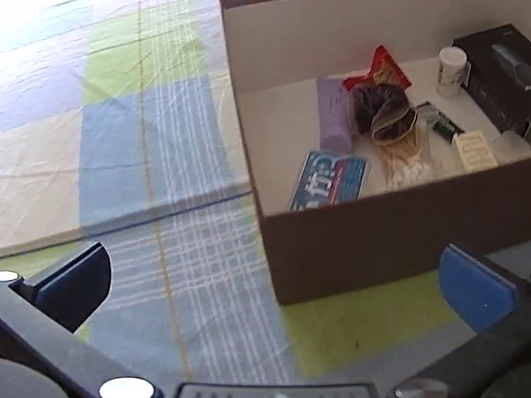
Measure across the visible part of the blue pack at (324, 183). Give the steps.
True size ≈ 4.8 cm
Endpoints: (299, 179), (360, 190)
Apparent size = √((360 − 299)² + (190 − 179)²) = 62 px
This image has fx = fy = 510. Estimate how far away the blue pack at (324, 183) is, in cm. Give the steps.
Distance = focal length × true size / apparent size = 510 × 4.8 / 62 = 39.5 cm
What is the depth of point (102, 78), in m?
0.558
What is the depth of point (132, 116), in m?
0.509
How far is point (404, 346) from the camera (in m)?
0.316
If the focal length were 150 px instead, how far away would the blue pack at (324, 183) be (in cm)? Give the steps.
Distance = focal length × true size / apparent size = 150 × 4.8 / 62 = 11.6 cm
